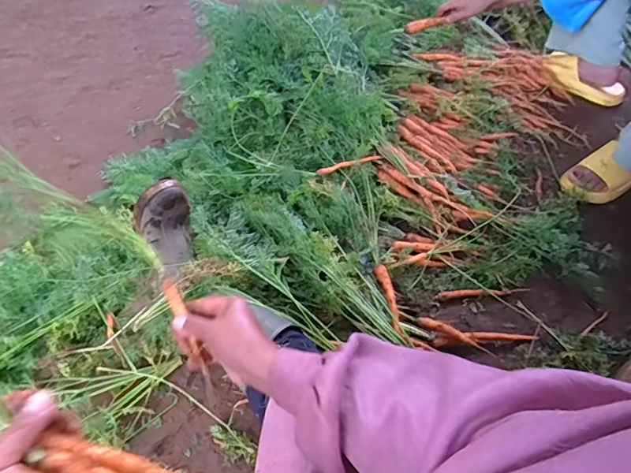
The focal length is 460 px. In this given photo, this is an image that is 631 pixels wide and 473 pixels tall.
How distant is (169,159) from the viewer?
41.46 inches

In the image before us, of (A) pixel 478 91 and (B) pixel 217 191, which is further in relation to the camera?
(A) pixel 478 91

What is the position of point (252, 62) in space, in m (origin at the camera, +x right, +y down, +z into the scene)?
(-0.141, -0.390, 1.036)

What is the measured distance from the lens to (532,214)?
101.5 centimetres

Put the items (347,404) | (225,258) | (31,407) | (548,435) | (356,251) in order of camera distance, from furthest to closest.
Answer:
(356,251) > (225,258) > (347,404) > (31,407) > (548,435)

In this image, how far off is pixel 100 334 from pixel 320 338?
0.411 m

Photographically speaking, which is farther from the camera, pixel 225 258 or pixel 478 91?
pixel 478 91

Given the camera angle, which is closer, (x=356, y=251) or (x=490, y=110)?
(x=356, y=251)

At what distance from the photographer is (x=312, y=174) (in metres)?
0.948

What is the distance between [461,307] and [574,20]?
2.648ft

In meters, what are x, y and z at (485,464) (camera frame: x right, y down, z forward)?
(0.110, 0.148, 0.299)

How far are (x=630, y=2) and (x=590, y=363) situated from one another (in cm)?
91.5

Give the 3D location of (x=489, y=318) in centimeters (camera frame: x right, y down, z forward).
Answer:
(32.7, 15.3, 86.8)

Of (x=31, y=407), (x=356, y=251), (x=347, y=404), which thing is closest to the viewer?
(x=31, y=407)

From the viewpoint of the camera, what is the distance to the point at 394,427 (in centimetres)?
39.8

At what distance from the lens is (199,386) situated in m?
0.802

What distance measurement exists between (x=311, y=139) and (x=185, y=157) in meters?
0.287

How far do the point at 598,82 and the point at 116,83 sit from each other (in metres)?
1.334

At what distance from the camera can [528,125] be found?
1186 mm

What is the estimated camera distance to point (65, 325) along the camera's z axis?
813 millimetres

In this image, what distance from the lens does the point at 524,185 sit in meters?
1.060

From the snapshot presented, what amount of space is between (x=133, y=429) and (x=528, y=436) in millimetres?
662

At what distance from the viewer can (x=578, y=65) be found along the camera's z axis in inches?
49.11
